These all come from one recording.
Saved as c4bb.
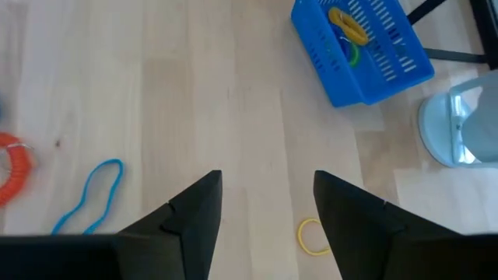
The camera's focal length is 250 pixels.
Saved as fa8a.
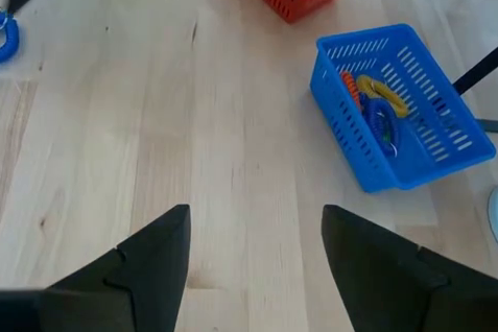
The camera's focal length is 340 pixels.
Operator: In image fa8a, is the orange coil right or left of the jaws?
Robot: right
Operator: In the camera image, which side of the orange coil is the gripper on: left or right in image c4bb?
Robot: right
